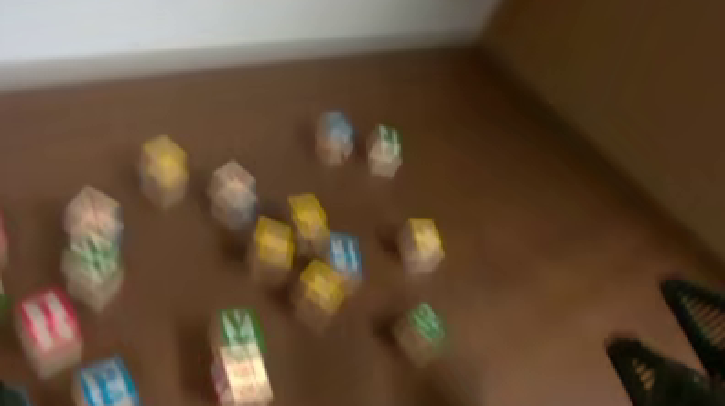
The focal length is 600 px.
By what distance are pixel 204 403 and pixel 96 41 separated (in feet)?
1.306

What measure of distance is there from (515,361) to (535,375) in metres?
0.024

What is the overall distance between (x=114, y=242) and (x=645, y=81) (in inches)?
32.24

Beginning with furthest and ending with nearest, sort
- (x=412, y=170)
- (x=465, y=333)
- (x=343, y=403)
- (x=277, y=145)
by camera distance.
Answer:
(x=412, y=170)
(x=277, y=145)
(x=465, y=333)
(x=343, y=403)

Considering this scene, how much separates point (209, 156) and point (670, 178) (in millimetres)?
721

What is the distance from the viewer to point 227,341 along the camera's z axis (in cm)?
43.4

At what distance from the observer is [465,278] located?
0.644 m

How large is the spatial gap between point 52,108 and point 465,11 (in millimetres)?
724

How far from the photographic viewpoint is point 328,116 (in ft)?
2.235

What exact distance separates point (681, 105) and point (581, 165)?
166 millimetres

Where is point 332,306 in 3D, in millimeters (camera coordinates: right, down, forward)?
(-28, 93, 535)

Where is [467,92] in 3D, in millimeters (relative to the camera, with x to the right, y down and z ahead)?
(161, -172, 940)

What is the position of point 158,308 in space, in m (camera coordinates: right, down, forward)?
(-0.162, 0.083, 0.459)

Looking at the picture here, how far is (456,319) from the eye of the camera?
598mm

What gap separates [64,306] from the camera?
395mm

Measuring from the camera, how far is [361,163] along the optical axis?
698 mm

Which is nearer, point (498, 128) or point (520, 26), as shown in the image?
point (498, 128)

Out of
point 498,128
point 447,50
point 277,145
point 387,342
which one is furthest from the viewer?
point 447,50

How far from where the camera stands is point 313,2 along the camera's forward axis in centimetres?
77.3

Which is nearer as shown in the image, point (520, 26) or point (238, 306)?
point (238, 306)

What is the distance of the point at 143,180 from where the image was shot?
0.537 metres

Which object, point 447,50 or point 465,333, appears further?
point 447,50

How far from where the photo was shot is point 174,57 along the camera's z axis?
67.8 centimetres
